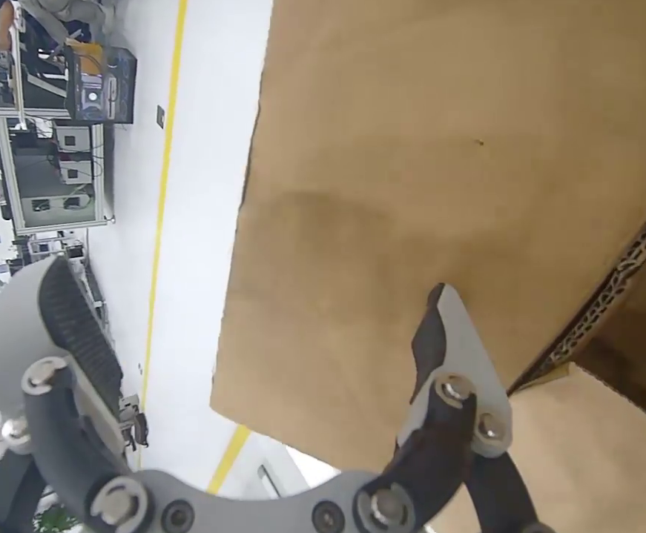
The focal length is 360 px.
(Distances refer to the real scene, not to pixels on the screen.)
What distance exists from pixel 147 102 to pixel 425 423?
2.627 meters

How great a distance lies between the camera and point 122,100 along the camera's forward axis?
7.480 feet

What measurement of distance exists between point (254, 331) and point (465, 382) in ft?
0.283

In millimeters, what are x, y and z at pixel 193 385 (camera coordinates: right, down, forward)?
(-916, 857, 2417)

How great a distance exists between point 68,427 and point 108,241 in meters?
3.998

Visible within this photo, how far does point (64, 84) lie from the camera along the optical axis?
2.221 metres

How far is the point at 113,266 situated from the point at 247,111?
9.201 ft

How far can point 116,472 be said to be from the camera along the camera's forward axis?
61mm

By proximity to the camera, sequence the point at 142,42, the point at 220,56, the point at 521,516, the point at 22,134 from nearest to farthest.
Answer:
the point at 521,516
the point at 220,56
the point at 142,42
the point at 22,134

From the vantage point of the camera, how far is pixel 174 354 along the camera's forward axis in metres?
2.596

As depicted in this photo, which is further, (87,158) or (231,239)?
(87,158)

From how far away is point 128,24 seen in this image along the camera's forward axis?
217.4 cm

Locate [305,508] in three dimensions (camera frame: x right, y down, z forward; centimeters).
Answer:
(-0.3, 4.2, 6.1)

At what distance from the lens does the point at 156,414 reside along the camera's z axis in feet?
10.543

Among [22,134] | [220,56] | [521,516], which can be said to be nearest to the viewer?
[521,516]

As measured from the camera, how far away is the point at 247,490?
209.5cm

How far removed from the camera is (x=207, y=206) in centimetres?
186.2

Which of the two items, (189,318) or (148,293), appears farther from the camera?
(148,293)

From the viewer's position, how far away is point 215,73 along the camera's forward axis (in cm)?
159.4

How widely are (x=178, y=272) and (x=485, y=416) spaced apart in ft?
7.898

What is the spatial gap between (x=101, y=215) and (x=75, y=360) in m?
3.601

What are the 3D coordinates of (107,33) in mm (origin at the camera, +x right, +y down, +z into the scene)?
(-1671, -1849, 2473)

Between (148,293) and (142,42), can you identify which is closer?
(142,42)
